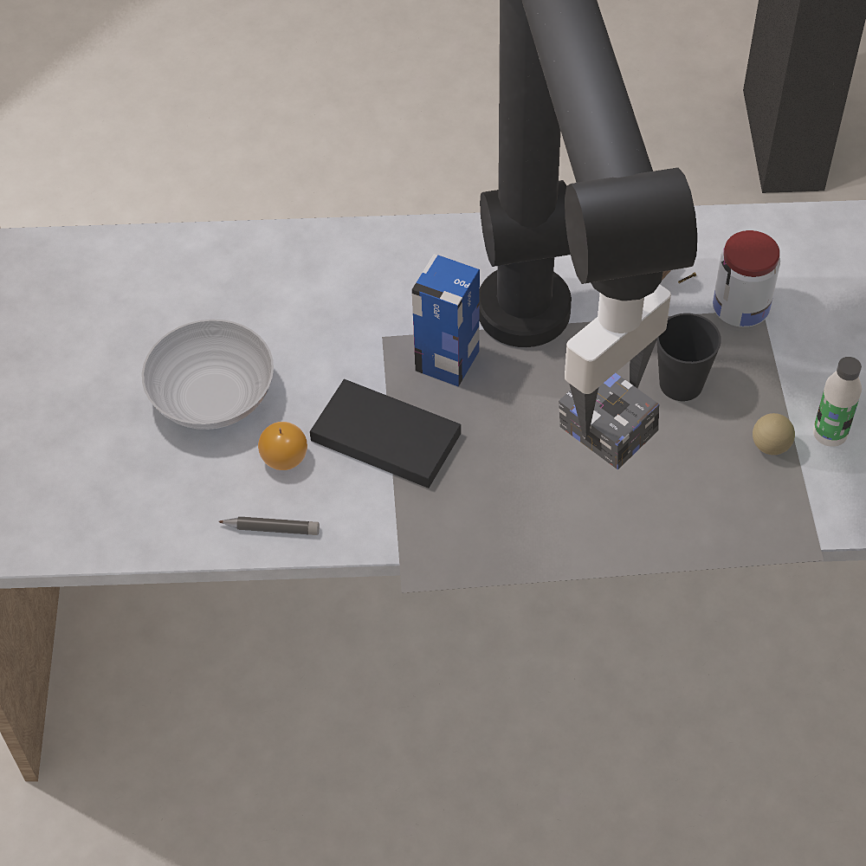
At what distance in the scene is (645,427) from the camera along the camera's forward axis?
198.8 cm

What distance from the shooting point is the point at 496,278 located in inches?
98.88

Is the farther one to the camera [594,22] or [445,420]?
[445,420]

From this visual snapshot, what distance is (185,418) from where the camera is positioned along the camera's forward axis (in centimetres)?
240.6

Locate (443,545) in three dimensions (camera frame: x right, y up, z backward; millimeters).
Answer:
(14, -149, -2292)

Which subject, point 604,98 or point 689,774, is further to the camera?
point 689,774

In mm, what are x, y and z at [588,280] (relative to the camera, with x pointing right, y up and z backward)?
(156, 154, -1740)

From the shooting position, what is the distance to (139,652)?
2907mm

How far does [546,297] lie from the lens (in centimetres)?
245.0

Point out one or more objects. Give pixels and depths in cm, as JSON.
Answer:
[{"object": "bottle", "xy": [838, 403], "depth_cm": 229.5}]

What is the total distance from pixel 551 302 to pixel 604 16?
151.4cm

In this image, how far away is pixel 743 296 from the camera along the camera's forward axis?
2.43 meters

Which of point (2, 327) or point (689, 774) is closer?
point (2, 327)

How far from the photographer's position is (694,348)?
242.0 cm

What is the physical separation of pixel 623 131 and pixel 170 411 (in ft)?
2.90

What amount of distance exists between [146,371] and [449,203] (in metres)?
1.22

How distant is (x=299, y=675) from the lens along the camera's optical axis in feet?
9.44

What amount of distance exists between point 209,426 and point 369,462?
223mm
